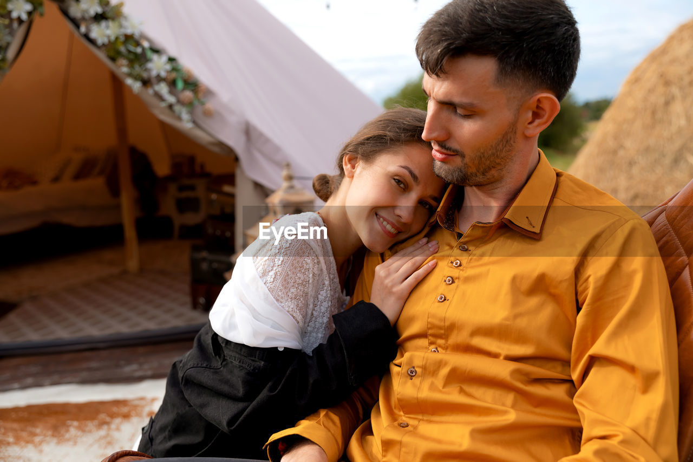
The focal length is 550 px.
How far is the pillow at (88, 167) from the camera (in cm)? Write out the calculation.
Edge pixels: (95, 154), (79, 179)
True size ≈ 33.3 cm
Apparent size = √((95 - 79)² + (179 - 154)²) = 30 px
Distance = focal length × true size / apparent size = 550 × 33.3 / 30 = 610.5 cm
